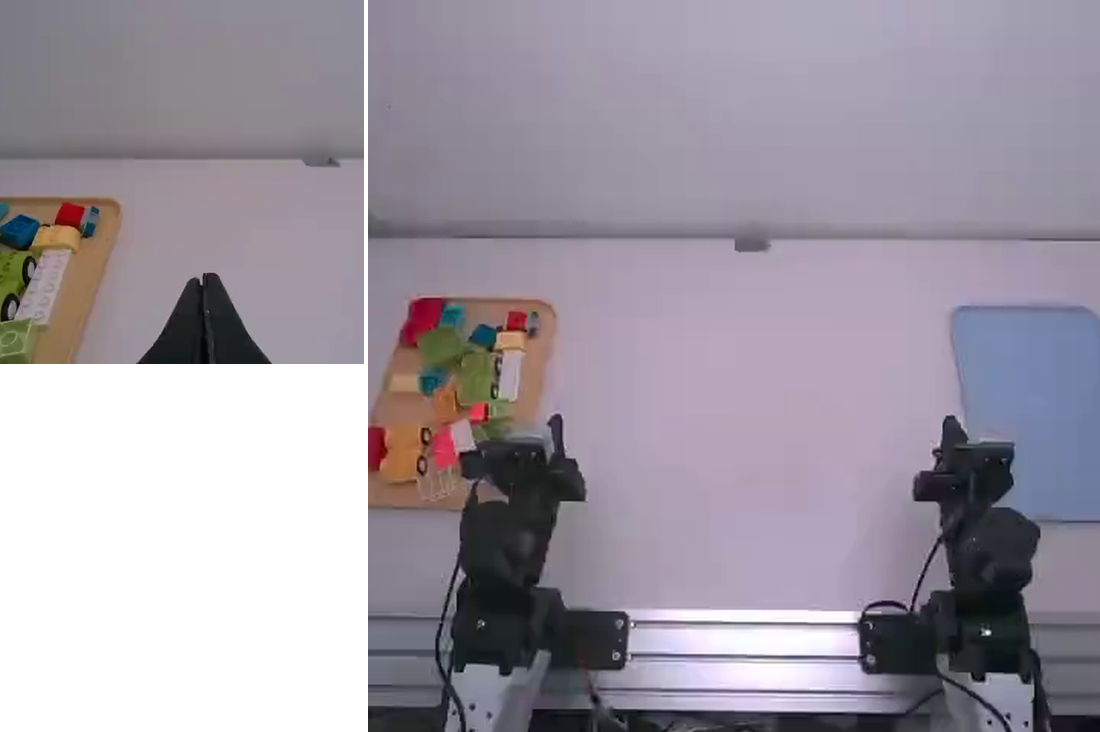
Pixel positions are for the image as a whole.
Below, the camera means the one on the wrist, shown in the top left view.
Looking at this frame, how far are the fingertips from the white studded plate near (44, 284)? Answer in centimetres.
27.2
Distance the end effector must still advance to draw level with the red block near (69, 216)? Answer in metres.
0.248
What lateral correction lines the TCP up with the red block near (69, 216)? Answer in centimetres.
16.9 left
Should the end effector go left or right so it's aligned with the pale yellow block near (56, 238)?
left
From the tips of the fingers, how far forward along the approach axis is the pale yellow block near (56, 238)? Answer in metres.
0.212
